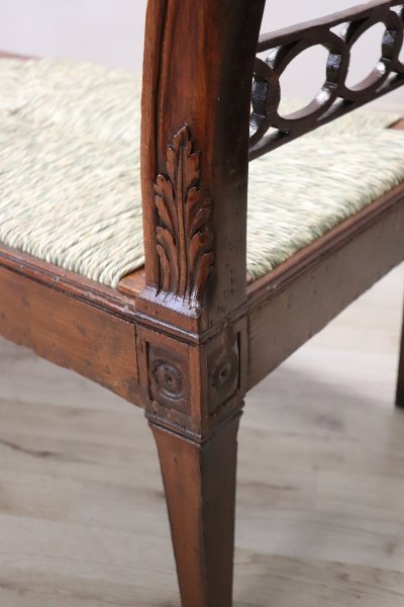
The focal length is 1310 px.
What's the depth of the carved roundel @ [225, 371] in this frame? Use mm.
911
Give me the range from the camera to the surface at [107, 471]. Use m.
1.312
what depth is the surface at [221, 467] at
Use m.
0.953
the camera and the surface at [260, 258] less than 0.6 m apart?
Nope
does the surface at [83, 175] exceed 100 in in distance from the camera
Nope
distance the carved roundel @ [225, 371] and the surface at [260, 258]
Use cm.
8.9
